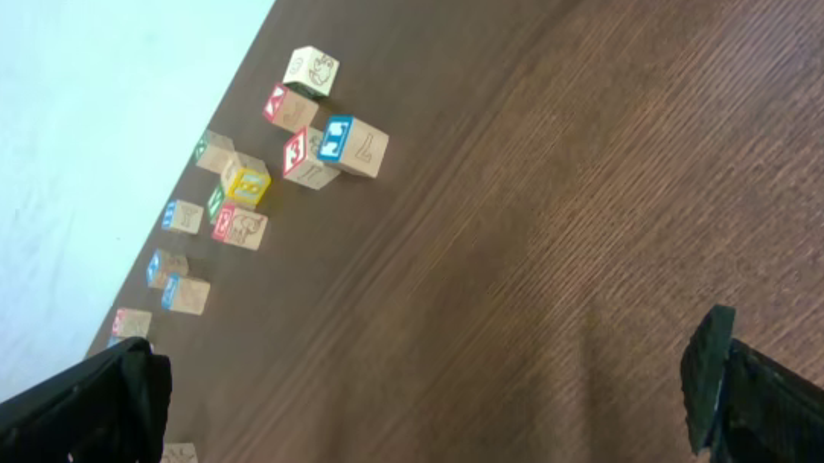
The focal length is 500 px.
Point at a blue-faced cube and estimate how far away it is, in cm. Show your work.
Location: (352, 143)
Edges: (322, 135), (383, 155)
Apparent size = sqrt((383 - 322)^2 + (155 - 135)^2) = 64 px
Actual size ≈ 4.2 cm
Distance = focal length * actual size / apparent size = 500 * 4.2 / 64 = 32.8 cm
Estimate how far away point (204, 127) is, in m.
0.626
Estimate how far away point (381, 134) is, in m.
0.321
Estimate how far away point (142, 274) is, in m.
0.633
